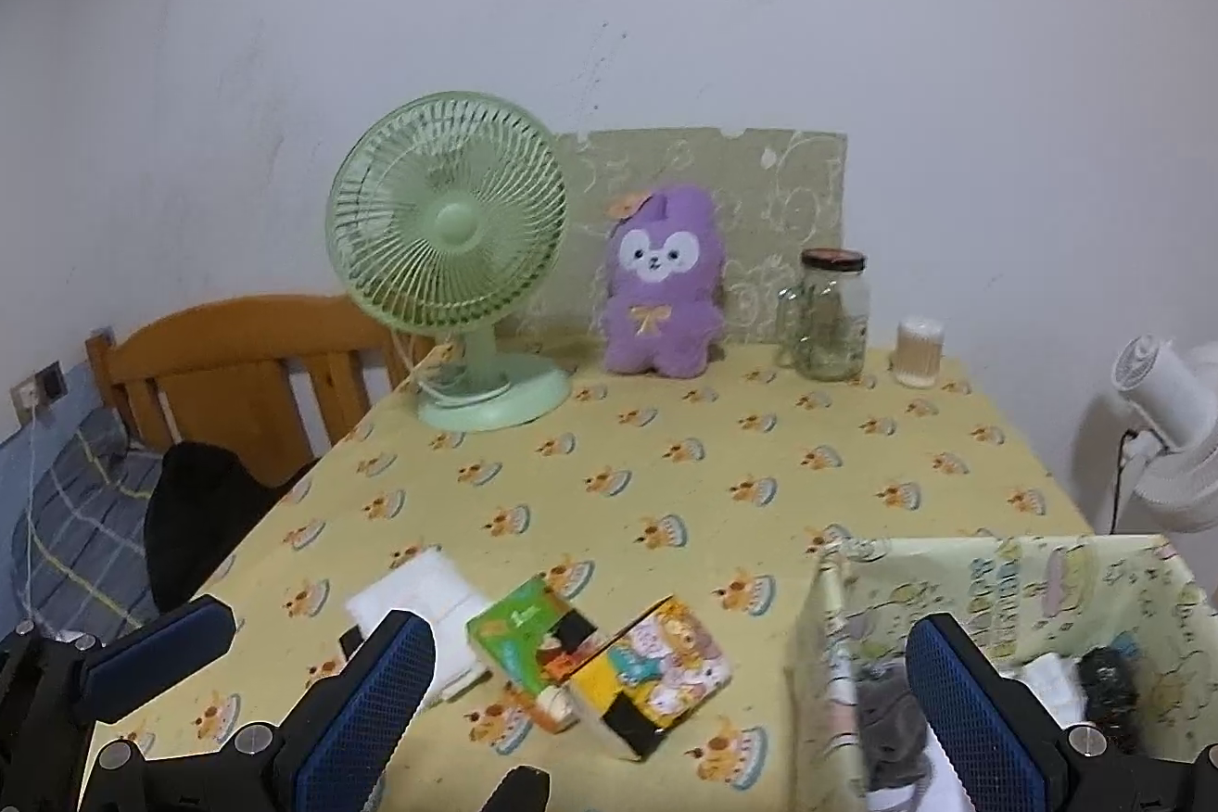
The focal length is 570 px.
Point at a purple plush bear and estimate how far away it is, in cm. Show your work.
Position in the image: (665, 258)
Opposite edges: (609, 280), (719, 282)
Apparent size = sqrt((719 - 609)**2 + (282 - 280)**2) = 110 px
Real size ~ 12.3 cm
Depth = focal length * real size / apparent size = 570 * 12.3 / 110 = 63.7 cm
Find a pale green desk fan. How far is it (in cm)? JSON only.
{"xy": [449, 203], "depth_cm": 40.0}
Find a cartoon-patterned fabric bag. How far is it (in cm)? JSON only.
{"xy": [1031, 596], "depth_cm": 22.8}
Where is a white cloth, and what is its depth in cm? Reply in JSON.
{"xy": [428, 588], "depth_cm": 30.6}
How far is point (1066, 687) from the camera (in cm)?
21.1
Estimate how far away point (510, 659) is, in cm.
26.0
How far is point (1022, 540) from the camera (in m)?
0.220
